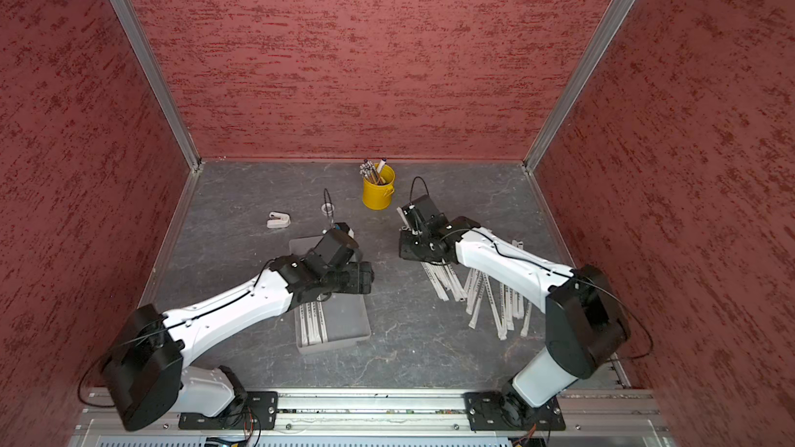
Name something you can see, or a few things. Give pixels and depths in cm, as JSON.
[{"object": "white plastic clip", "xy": [276, 219], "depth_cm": 105.7}, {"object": "yellow metal cup", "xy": [376, 196], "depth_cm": 105.3}, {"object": "aluminium base rail", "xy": [330, 411], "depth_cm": 77.0}]
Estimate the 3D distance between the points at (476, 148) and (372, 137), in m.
0.373
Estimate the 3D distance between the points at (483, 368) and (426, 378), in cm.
13.8
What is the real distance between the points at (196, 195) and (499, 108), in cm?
100.3
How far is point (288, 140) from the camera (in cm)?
120.9
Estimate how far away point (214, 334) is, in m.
0.468
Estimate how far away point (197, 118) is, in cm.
113.3
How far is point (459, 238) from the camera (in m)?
0.620
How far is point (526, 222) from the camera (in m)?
1.081
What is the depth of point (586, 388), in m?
0.799
